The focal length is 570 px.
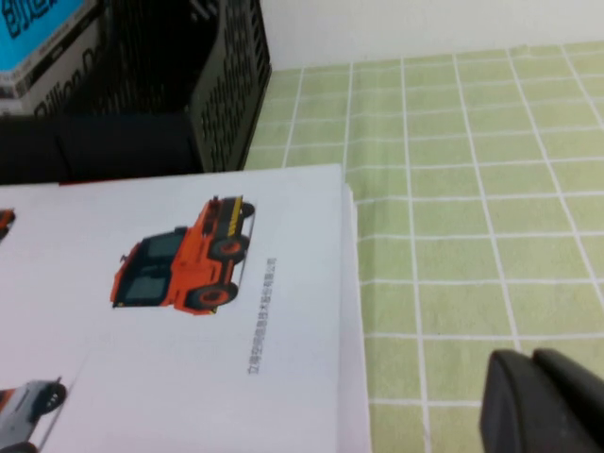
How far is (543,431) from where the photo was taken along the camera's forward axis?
8.1 centimetres

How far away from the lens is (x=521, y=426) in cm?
8.3

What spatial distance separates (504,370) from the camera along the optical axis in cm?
10.2

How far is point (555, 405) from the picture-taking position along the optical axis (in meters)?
0.09

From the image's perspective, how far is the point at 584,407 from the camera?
8.9cm
